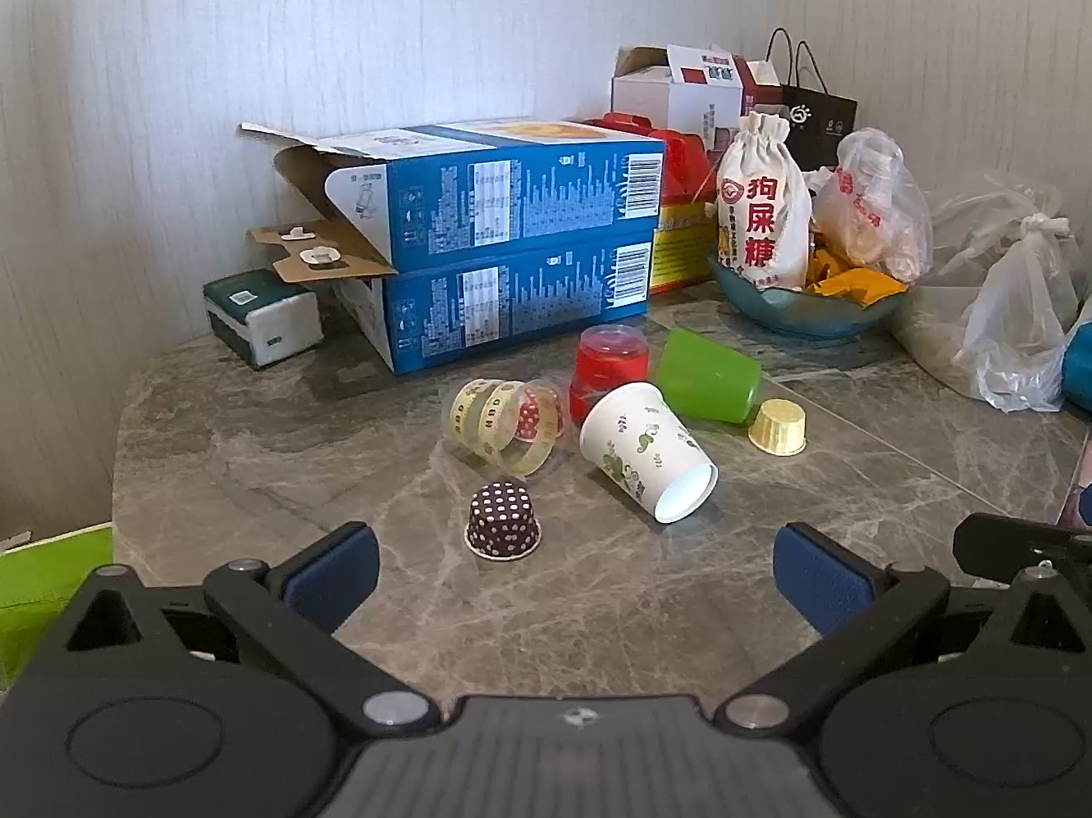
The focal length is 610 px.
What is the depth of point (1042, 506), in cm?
39.1
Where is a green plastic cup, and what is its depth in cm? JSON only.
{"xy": [708, 375], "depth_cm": 47.0}
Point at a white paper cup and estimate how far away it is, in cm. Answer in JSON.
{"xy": [648, 451], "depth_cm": 38.1}
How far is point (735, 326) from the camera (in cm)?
66.6
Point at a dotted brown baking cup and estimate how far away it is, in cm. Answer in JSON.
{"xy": [501, 520], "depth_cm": 35.4}
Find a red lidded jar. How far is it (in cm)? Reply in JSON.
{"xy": [610, 365], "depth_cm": 45.3}
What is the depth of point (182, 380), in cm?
53.4
